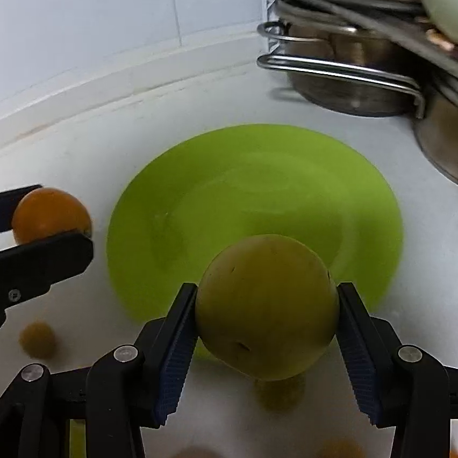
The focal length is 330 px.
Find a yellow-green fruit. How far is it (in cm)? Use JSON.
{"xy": [266, 295], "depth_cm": 9.5}
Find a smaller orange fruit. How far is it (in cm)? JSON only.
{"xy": [45, 213], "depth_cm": 11.0}
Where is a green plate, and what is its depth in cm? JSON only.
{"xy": [224, 186], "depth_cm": 28.2}
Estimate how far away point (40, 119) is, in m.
0.38
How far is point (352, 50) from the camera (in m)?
0.30
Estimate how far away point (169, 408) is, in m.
0.07
